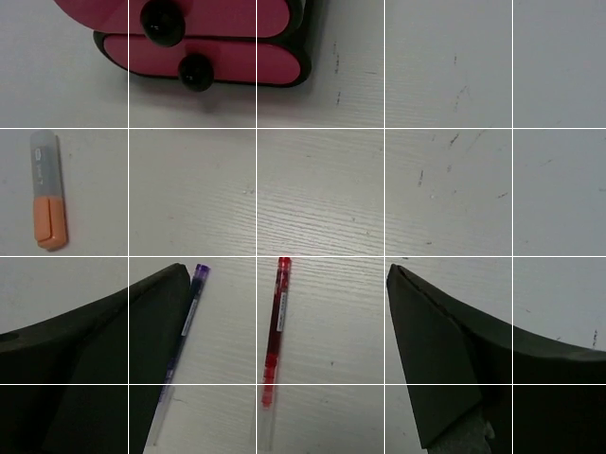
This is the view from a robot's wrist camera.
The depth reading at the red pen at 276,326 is 287 millimeters.
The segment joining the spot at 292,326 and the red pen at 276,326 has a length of 13 millimeters.
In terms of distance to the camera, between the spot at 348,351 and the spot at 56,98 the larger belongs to the spot at 56,98.
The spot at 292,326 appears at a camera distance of 289 millimeters.
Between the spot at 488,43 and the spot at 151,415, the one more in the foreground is the spot at 151,415.
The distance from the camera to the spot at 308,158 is 323 millimeters.
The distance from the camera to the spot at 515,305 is 272 millimeters.
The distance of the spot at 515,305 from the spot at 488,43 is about 232 millimeters.
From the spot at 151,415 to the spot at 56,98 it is 384 millimeters.
